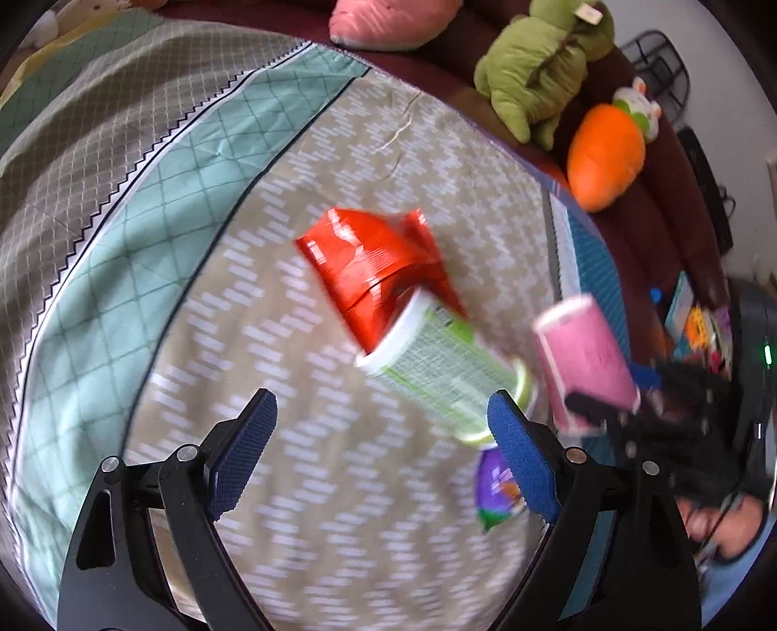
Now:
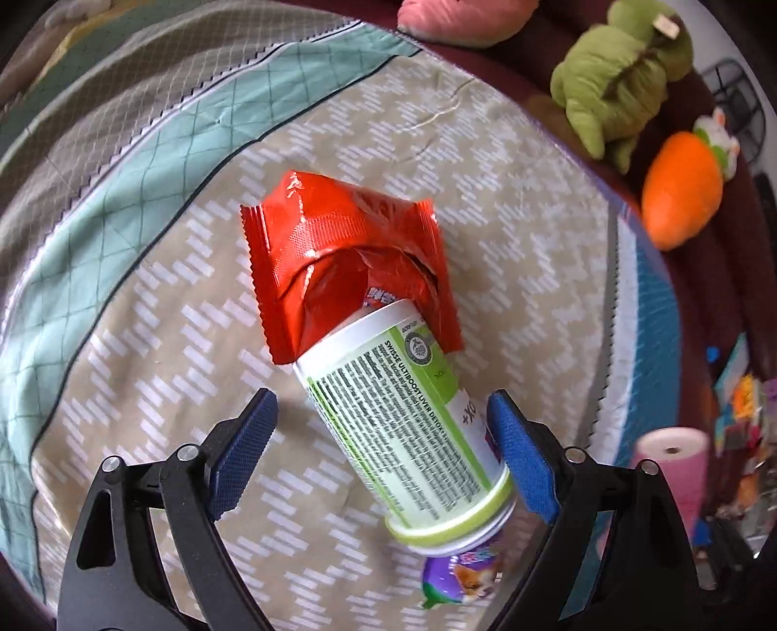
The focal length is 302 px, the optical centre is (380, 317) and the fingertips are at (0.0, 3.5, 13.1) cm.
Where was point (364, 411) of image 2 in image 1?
[430, 370]
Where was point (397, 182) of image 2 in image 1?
[385, 199]
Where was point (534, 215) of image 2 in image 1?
[486, 208]
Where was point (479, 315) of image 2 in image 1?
[465, 293]
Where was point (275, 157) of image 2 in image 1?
[288, 186]
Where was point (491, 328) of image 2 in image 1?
[475, 301]
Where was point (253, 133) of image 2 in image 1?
[259, 165]
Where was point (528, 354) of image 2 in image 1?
[504, 317]
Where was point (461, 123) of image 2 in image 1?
[417, 137]
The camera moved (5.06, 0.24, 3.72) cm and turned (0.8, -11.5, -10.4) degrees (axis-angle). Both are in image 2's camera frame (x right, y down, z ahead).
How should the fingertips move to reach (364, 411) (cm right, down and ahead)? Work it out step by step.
Match in image 1: (430, 370)
Lens distortion: small
Corrected for the turn = (430, 370) rotated by (-0.8, 11.5, 10.4) degrees = (484, 392)
Parallax in x = 484 - 364 = 120 px
Pixels from centre = 484 - 380 = 104 px
Depth = (focal length * move right - pixels from centre * move ahead) / parallax = (302 * 5.06 - 104 * 3.72) / 120 = (1528.12 - 386.88) / 120 = 1141.24 / 120 = 9.5 cm
Right of the camera = (x - centre x) * depth / focal length = (364 - 380) * 9.5 / 302 = -0.5 cm
Down from the camera = (y - centre y) * depth / focal length = (411 - 317) * 9.5 / 302 = 3.0 cm
Offset = (right, down, depth) - fingertips = (-0.5, 3.0, 9.5) - (0.0, 3.5, 13.1) = (-0.5, -0.5, -3.6) cm
Between the fingers? maybe
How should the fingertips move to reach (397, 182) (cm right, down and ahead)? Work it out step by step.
Match in image 1: (385, 199)
Lens distortion: small
Corrected for the turn = (385, 199) rotated by (-0.8, 11.5, 10.4) degrees = (468, 209)
Parallax in x = 468 - 397 = 71 px
Pixels from centre = 468 - 380 = 88 px
Depth = (focal length * move right - pixels from centre * move ahead) / parallax = (302 * 5.06 - 88 * 3.72) / 71 = (1528.12 - 327.36) / 71 = 1200.76 / 71 = 16.9 cm
Right of the camera ≈ 1.0 cm
Down from the camera ≈ -8.1 cm
Offset = (right, down, depth) - fingertips = (1.0, -8.1, 16.9) - (0.0, 3.5, 13.1) = (1.0, -11.6, 3.8) cm
Between the fingers? no
